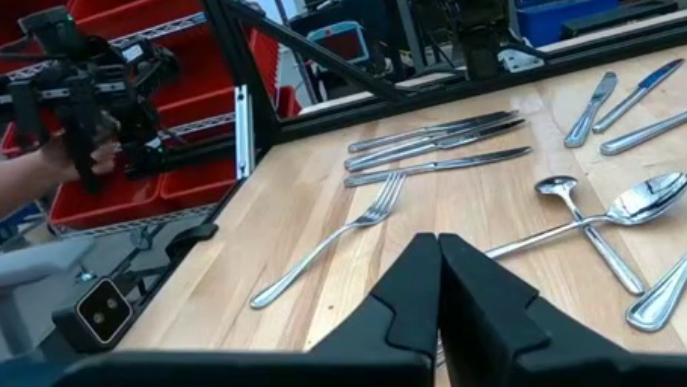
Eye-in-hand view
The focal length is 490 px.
Operator: If you measured straight from pixel (367, 9) to pixel (426, 224) with a ruler, what would you get? Use cm. Roughly is fine. Leave out the unit.
Robot: 238
Operator: If you measured straight from pixel (286, 38) to pixel (529, 227) with a ruler, what would you get? Use cm. Roughly is fine. Leave out the unit.
Robot: 49
Operator: If you measured straight from pixel (509, 64) to pixel (539, 71) with a ruler, what would you get? Use cm. Roughly is fine. Leave out the unit.
Robot: 5
Operator: Camera distance of pixel (539, 71)? Use cm. Roughly is fine. Leave out the unit.
Robot: 68
Operator: Which is farther away in this picture, pixel (286, 38) or pixel (529, 227)?
Robot: pixel (286, 38)
Operator: For pixel (426, 224) and pixel (367, 9), which is farther from the camera?
Robot: pixel (367, 9)
